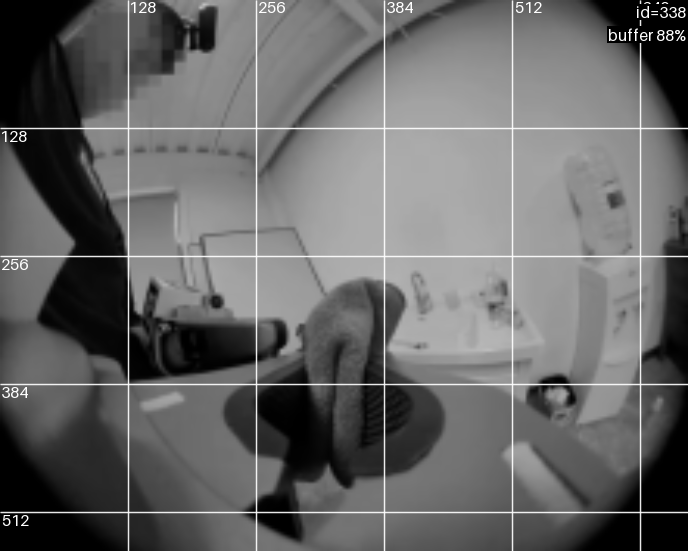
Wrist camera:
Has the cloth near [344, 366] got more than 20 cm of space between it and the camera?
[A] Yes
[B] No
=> B
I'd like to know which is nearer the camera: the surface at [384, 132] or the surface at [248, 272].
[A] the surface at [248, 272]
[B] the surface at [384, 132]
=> B
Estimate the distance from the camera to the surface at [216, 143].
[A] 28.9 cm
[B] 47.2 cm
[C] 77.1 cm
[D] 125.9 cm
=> D
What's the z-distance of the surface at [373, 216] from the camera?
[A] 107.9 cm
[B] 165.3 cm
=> A
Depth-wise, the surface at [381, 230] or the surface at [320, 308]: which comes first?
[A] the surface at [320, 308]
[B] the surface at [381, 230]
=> A
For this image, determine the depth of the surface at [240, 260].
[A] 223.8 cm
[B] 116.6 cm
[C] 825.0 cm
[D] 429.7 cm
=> B
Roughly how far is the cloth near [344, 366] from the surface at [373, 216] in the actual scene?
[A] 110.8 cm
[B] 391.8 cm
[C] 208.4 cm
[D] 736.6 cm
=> A
